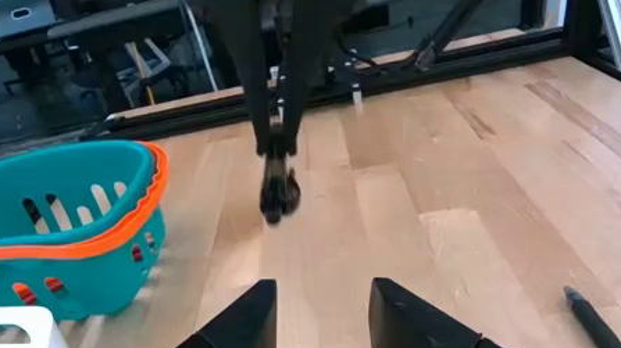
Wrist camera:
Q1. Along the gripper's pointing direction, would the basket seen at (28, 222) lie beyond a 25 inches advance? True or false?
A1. False.

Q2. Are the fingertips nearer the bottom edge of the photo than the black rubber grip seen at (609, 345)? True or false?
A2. False.

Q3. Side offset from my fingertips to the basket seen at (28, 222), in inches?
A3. 10.9 inches left.

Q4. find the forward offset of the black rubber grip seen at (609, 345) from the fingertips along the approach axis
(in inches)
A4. Around 4.6 inches forward.

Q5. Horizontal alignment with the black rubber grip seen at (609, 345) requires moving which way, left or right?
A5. That's right.

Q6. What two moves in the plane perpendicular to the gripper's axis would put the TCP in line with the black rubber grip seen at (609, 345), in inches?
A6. Move the gripper 6.8 inches right and 3.8 inches down.

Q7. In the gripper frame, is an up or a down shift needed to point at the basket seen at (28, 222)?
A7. For pointing at the basket seen at (28, 222), the required vertical shift in the gripper's own frame is down.

